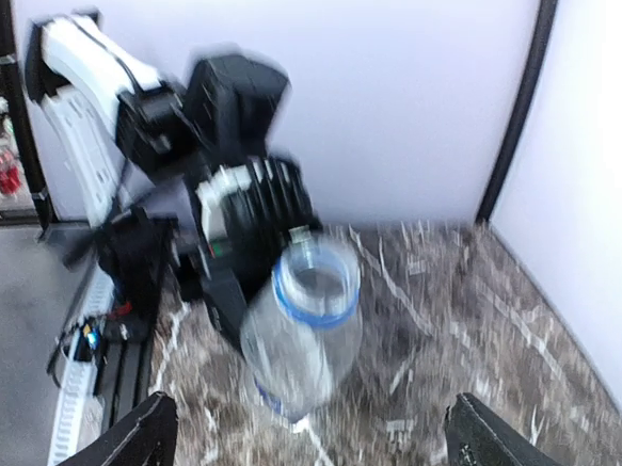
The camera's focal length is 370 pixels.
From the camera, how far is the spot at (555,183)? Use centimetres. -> approx. 61.8 cm
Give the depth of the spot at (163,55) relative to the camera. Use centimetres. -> approx. 52.1 cm
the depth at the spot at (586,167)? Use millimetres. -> approx. 535 mm
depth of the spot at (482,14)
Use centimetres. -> approx. 56.0 cm
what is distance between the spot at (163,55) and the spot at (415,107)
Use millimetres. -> approx. 469 mm
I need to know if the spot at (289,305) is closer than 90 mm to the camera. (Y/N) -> N
